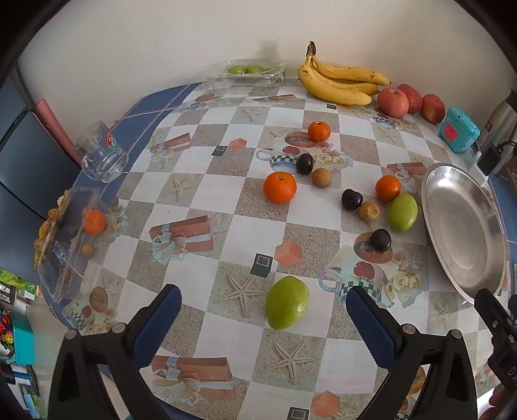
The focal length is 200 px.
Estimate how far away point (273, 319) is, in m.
0.164
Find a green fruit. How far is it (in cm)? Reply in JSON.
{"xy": [288, 296], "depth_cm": 16.5}
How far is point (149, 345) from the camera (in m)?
0.065
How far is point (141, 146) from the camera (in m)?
0.346
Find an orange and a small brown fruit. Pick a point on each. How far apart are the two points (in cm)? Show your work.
Orange: pixel (279, 184), depth ~ 22.0 cm
Small brown fruit: pixel (322, 177), depth ~ 23.2 cm
Difference in the image plane ~ 5.7 cm
Depth difference = 23.2 - 22.0 = 1.2 cm
Distance = sqrt(difference in the image plane**2 + depth difference**2) = sqrt(5.7**2 + 1.2**2) = 5.8 cm
